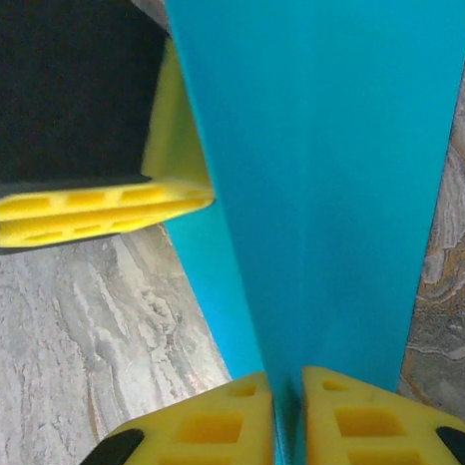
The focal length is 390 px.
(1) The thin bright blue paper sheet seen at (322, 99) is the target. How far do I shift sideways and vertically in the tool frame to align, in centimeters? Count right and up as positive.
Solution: [1.0, 6.1]
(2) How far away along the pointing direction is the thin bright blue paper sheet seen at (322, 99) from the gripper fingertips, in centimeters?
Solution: 4.9
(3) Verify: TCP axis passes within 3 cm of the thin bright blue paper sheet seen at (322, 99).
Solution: No
